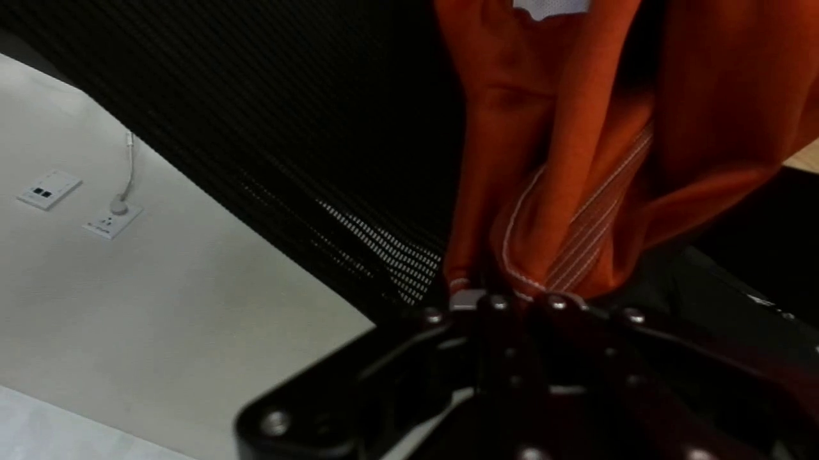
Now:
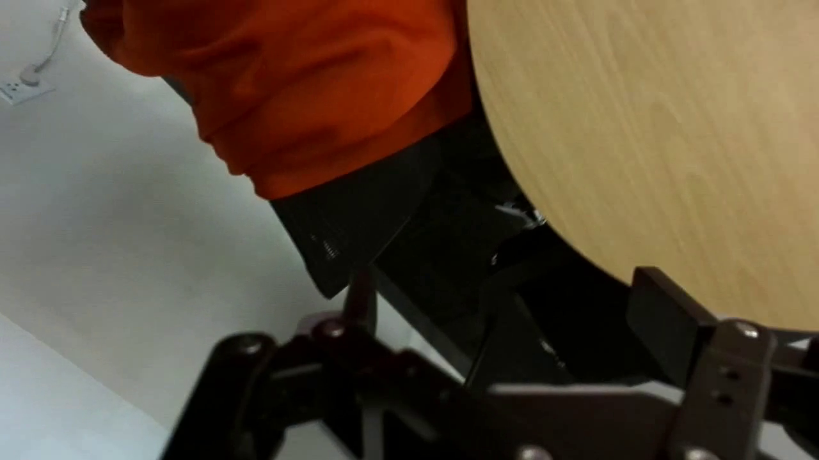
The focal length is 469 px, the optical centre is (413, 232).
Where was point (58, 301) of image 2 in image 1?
[199, 414]
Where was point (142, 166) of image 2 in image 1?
[238, 251]
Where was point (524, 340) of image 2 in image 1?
[723, 303]
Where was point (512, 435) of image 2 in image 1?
on the gripper
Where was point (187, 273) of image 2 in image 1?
[312, 343]
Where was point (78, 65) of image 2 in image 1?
[155, 180]
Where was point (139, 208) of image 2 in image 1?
[247, 294]
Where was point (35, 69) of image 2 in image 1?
[120, 198]
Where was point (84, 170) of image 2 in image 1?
[188, 275]
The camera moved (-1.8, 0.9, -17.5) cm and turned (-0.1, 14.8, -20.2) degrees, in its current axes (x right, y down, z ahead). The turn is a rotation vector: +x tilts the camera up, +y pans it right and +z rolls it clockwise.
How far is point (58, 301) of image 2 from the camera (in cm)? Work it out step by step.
In image 1: (199, 414)
Lens distortion: small
With the camera's turn undone = (199, 414) rotated by (0.1, -14.8, 20.2) degrees = (-33, 323)
Parallax in x = -33 - 58 = -91 px
Pixels from centre = -33 - 413 = -446 px
Depth = (focal length * move right - pixels from centre * move ahead) / parallax = (469 * (-1.8) - (-446) * (-17.5)) / (-91) = (-844.2 - 7805) / (-91) = -8649.2 / (-91) = 95.0 cm
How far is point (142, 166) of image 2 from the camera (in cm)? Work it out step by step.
In image 1: (238, 251)
Lens distortion: small
With the camera's turn undone = (238, 251) rotated by (0.1, -14.8, 20.2) degrees = (89, 159)
Parallax in x = 89 - 142 = -53 px
Pixels from centre = 89 - 413 = -324 px
Depth = (focal length * move right - pixels from centre * move ahead) / parallax = (469 * (-1.8) - (-324) * (-17.5)) / (-53) = (-844.2 - 5670) / (-53) = -6514.2 / (-53) = 122.9 cm
